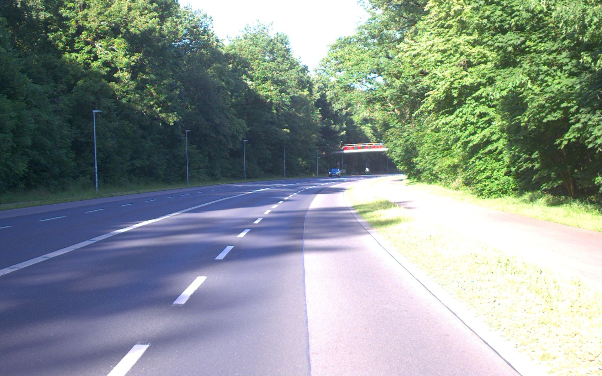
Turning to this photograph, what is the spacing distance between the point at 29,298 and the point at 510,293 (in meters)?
5.95

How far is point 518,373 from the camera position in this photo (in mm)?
8463

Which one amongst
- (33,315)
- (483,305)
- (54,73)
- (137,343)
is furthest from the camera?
(54,73)

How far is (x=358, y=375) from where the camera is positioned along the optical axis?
27.1 feet

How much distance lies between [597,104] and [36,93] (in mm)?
41324

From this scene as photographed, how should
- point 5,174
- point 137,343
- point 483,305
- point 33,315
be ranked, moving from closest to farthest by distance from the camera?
point 137,343, point 33,315, point 483,305, point 5,174

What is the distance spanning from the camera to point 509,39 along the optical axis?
29724 millimetres

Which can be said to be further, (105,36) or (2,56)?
(105,36)

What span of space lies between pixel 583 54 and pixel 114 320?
19278mm

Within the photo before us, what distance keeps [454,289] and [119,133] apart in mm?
61474

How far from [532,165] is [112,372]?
36.9m

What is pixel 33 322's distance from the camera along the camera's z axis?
11.0 m

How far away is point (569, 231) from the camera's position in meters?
25.8

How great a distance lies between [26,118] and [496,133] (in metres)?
26.3

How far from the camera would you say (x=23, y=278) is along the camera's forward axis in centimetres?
1541

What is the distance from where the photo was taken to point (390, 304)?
12.8m

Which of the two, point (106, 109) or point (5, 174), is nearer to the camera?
point (5, 174)

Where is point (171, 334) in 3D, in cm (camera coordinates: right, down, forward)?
(-121, 143, 1023)

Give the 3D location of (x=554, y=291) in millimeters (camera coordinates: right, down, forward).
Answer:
(3163, 1326, 13318)

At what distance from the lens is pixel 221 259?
1874 cm

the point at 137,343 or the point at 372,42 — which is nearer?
the point at 137,343

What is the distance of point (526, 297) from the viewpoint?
1304 cm

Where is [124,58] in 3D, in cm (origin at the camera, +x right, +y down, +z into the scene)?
(-1204, -859, 7401)
